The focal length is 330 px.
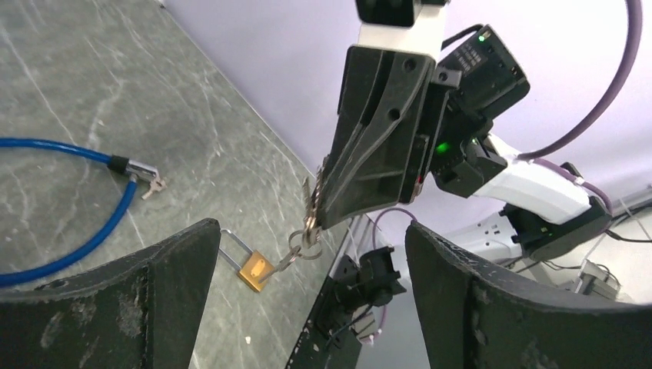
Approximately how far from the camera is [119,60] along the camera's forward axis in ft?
1.905

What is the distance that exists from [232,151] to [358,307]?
390mm

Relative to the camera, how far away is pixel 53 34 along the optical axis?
514 mm

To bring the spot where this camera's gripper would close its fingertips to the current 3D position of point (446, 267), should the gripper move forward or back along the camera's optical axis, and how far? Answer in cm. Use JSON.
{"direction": "back", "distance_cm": 5.2}

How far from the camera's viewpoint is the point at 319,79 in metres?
0.769

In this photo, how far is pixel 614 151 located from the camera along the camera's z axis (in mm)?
652

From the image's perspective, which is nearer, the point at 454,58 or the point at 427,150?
the point at 427,150

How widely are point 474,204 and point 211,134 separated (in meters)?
0.614

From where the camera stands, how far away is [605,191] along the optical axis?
689 millimetres

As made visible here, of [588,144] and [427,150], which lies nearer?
[427,150]

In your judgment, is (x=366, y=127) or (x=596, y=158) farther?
(x=596, y=158)

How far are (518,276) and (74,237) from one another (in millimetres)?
462

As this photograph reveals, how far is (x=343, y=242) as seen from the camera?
30.23 inches

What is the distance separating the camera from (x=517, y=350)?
0.062 m

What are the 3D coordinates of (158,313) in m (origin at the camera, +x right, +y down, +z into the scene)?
(-0.048, 0.036, 0.094)

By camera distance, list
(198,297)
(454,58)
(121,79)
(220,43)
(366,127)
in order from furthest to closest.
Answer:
(220,43), (121,79), (454,58), (366,127), (198,297)

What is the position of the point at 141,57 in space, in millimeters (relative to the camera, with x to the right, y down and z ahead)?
(-348, -244, 622)

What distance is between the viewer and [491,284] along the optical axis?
7.8cm

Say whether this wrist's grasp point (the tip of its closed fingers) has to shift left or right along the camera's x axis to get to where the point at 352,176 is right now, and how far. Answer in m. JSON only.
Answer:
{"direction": "right", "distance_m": 0.022}

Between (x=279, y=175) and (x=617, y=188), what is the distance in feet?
2.328

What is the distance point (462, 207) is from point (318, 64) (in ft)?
1.576

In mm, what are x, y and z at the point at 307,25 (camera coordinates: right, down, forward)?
(-38, -352, 724)

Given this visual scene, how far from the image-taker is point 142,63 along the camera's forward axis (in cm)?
61.6

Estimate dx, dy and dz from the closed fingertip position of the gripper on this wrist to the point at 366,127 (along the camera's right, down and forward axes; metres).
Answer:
(0.031, -0.053, 0.055)

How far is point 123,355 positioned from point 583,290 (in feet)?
2.668

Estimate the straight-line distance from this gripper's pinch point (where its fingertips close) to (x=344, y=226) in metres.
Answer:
0.666

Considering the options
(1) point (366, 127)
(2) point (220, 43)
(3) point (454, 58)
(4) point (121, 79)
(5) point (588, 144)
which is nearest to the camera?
(1) point (366, 127)
